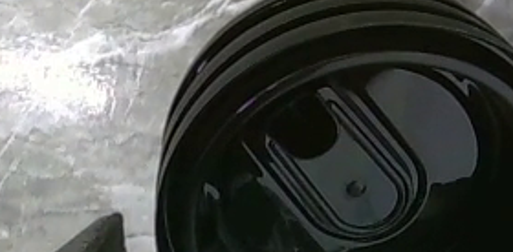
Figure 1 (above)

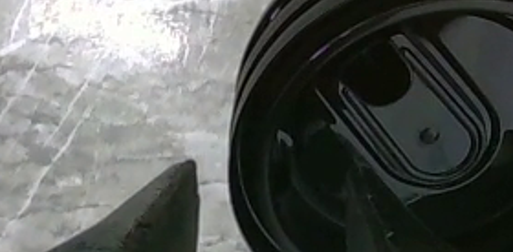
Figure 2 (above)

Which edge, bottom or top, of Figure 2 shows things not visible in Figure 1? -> bottom
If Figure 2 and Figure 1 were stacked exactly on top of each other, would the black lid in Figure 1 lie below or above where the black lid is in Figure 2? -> below
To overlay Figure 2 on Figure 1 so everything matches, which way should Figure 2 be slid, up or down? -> down
